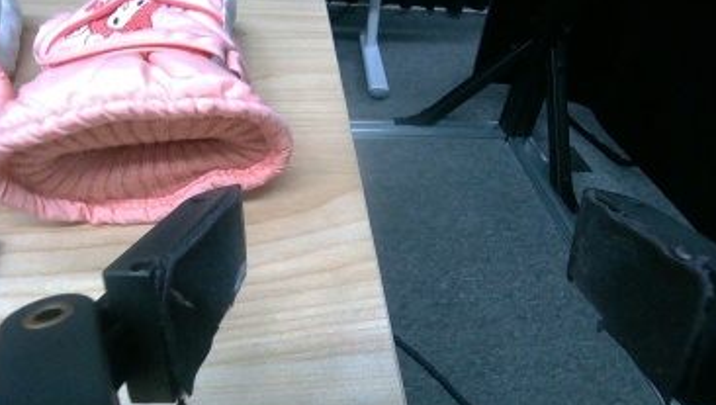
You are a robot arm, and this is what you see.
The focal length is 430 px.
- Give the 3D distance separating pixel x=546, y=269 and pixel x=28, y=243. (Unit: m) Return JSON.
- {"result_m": 0.952}
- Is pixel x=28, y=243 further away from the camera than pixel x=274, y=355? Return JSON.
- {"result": true}
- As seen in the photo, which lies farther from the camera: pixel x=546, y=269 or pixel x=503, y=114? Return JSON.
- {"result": "pixel x=503, y=114"}
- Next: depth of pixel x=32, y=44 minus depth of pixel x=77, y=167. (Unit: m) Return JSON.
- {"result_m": 0.117}
